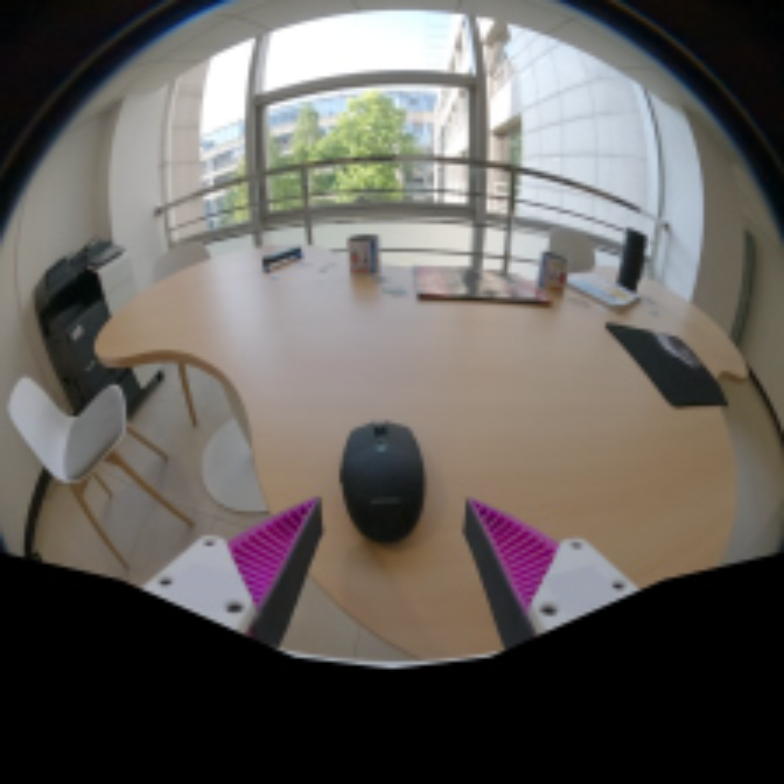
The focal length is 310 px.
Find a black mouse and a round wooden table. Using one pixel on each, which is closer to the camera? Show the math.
Black mouse: at (383, 477), depth ≈ 21.2 cm
Round wooden table: at (421, 369), depth ≈ 37.2 cm
Comparison: 21.2 < 37.2
Answer: black mouse
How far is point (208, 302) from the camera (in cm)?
59.9
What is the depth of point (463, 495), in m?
0.24
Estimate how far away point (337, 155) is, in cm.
149.0
